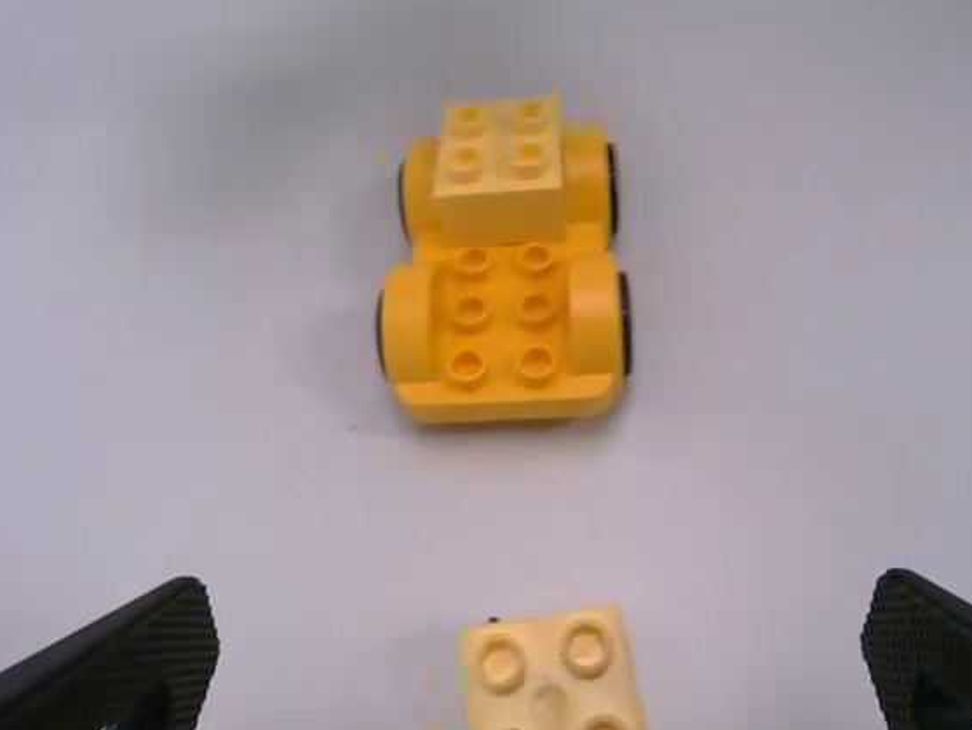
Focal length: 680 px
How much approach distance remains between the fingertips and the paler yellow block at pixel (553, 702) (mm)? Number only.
11
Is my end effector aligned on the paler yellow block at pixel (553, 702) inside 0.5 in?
No
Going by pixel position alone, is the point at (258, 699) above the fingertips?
No
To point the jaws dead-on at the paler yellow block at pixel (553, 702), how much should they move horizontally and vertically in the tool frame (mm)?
right: 2, then down: 34
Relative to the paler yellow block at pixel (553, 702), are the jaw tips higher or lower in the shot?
Higher
